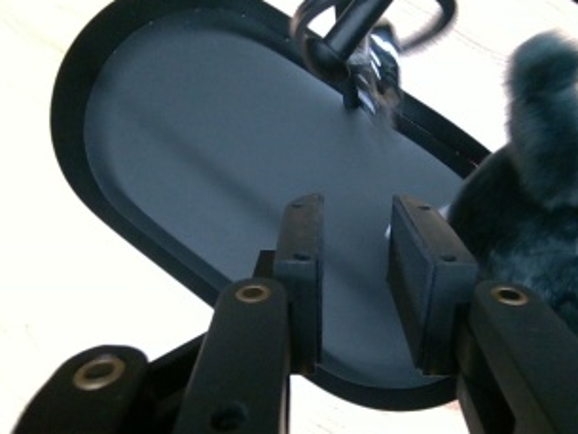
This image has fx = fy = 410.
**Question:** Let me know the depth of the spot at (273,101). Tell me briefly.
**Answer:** 0.254m, roughly.

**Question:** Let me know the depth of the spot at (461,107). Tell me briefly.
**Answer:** 0.238m, roughly.

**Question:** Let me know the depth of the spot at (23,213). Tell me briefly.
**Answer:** 0.278m, roughly.

